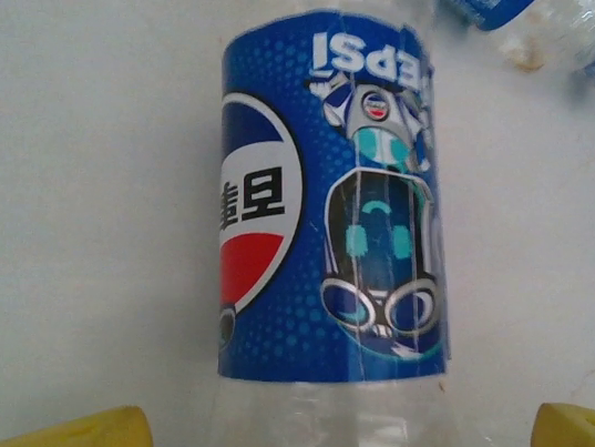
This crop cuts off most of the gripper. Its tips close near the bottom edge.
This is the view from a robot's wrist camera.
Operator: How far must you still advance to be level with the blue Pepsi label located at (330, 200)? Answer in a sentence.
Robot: The approach-axis offset between the TCP and the blue Pepsi label located at (330, 200) is 1.2 cm.
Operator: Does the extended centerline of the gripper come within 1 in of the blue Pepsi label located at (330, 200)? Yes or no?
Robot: no
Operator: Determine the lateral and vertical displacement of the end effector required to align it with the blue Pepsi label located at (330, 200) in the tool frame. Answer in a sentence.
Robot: The alignment correction needed for the blue Pepsi label located at (330, 200) in gripper coordinates is 0.2 cm to the left and 4.7 cm up.
